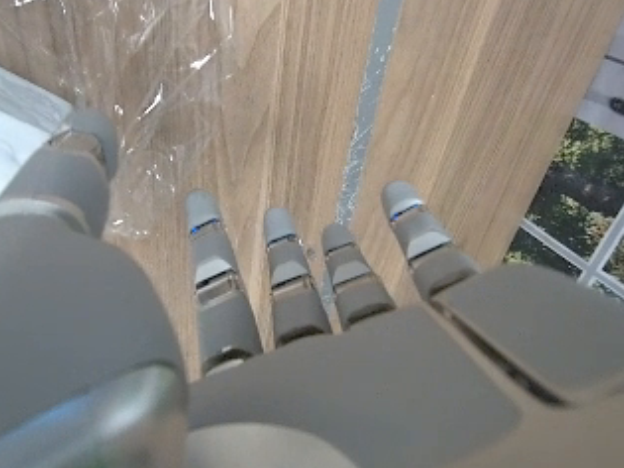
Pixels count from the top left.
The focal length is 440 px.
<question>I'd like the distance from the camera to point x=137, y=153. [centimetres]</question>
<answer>24.4 cm</answer>
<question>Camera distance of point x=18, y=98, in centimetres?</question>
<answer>16.8 cm</answer>
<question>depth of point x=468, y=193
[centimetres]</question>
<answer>45.5 cm</answer>
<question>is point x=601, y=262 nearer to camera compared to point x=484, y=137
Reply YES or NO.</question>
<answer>NO</answer>
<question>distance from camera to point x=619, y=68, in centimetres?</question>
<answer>44.4 cm</answer>
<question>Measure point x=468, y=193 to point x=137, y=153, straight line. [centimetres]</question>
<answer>32.5 cm</answer>
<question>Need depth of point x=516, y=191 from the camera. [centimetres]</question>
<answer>50.1 cm</answer>
